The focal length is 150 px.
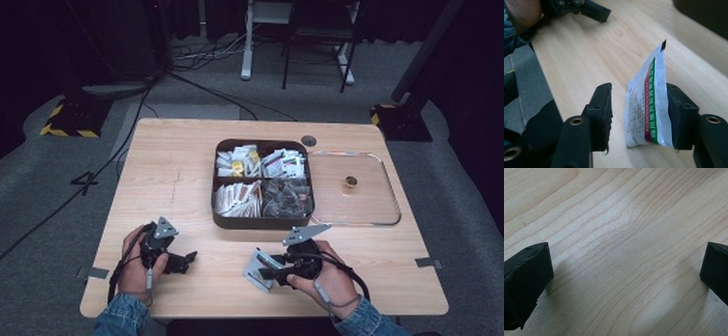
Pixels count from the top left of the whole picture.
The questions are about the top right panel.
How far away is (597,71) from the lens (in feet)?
0.66

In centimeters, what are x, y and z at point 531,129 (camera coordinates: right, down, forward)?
(-17.0, 9.3, 31.4)

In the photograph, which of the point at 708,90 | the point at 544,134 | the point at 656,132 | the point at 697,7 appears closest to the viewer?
the point at 656,132

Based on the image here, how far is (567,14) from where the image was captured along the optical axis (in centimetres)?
28.5

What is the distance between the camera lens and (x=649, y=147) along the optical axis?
0.14 m

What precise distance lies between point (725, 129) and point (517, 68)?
1.76 metres

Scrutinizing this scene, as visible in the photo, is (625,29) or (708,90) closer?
(708,90)

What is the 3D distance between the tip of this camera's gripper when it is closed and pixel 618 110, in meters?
0.06

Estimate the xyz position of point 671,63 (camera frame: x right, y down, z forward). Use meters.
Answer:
(0.063, -0.023, 0.170)

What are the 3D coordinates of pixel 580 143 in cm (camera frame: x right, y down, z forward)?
(-1.3, 2.2, 5.6)

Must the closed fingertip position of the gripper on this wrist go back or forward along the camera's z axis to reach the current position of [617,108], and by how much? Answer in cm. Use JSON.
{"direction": "forward", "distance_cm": 5.8}

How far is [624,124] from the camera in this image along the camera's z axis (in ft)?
0.52

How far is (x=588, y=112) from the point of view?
0.07 meters

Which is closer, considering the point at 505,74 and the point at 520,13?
the point at 520,13

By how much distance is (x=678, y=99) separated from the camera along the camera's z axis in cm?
7.5

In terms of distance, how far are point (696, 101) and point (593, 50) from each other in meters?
0.15

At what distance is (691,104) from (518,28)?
11.81 inches

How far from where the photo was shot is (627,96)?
6.65 inches

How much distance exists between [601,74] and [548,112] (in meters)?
0.17

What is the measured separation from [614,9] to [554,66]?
131 millimetres

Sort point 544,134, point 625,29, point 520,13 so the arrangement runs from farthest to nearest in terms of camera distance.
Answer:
1. point 544,134
2. point 520,13
3. point 625,29

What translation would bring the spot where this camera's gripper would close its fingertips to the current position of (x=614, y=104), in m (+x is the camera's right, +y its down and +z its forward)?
(-0.016, 0.016, 0.062)

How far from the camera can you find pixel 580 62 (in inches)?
8.67

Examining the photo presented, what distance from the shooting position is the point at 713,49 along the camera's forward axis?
159 millimetres

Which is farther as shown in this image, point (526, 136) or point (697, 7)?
point (526, 136)

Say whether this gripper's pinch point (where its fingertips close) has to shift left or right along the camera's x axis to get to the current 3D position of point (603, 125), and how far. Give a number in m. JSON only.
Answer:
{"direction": "left", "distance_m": 0.020}

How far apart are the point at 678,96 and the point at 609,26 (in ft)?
0.61
